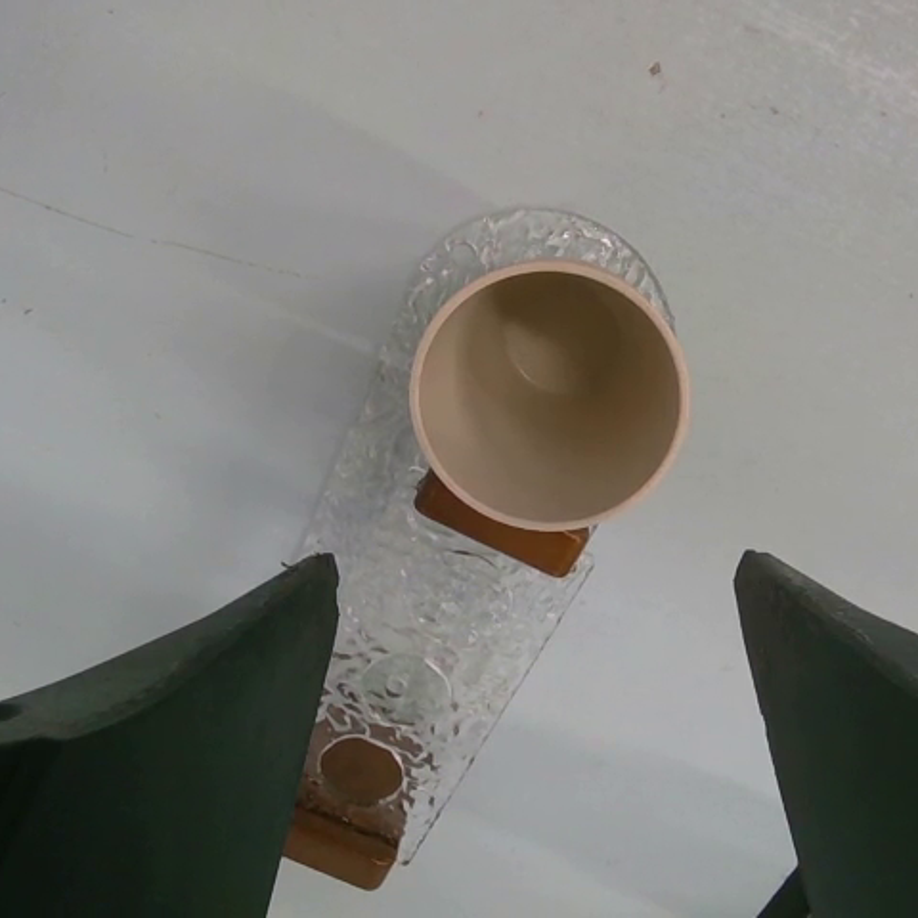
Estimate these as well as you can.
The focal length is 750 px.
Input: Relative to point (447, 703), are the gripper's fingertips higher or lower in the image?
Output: higher
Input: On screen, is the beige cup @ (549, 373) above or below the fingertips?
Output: above
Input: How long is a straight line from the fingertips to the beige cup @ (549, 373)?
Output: around 17.3 cm
